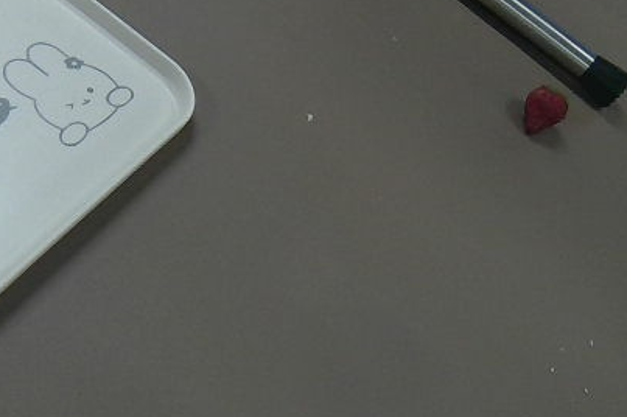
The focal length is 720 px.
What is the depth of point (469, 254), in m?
0.47
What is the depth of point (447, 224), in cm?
48.0
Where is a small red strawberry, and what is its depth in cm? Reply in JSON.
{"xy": [543, 105], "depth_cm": 54.4}
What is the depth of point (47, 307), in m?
0.35
